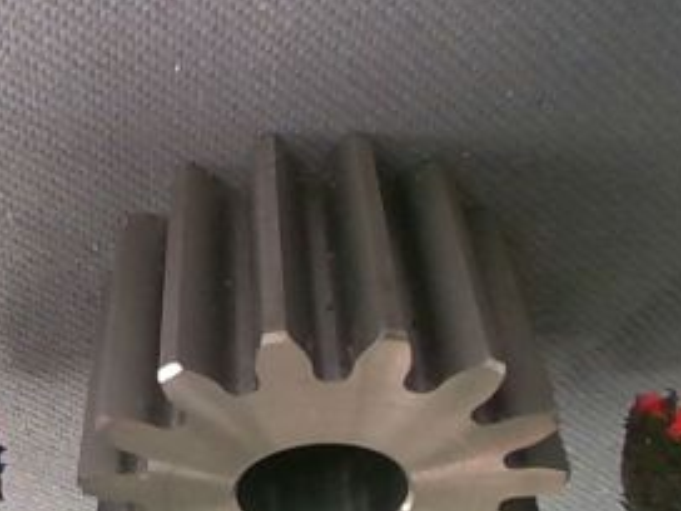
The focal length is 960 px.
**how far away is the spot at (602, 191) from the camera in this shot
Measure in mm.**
96 mm.

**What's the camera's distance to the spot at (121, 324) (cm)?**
8.3 cm.

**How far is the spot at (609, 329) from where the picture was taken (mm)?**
111 mm.

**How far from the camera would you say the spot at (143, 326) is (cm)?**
8.3 cm.

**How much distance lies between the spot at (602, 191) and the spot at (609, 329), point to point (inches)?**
0.8 in.

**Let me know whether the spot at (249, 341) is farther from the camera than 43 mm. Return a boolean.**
True

